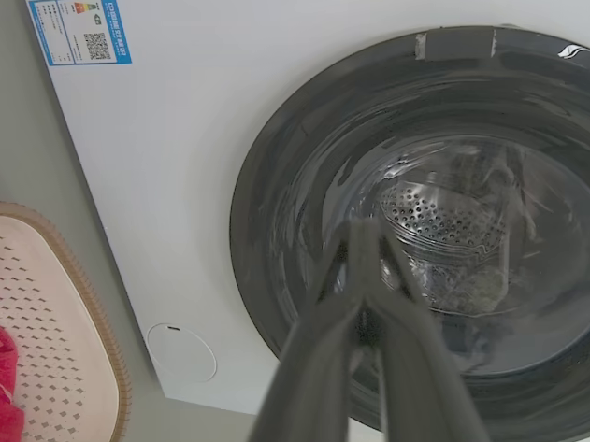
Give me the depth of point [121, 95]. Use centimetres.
roughly 46.9 cm
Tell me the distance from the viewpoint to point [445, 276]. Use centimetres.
roughly 49.6 cm
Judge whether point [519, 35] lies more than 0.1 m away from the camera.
yes
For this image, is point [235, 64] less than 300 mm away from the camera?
no
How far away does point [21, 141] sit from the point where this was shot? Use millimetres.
roughly 514 mm
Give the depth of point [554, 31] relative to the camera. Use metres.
roughly 0.330 m
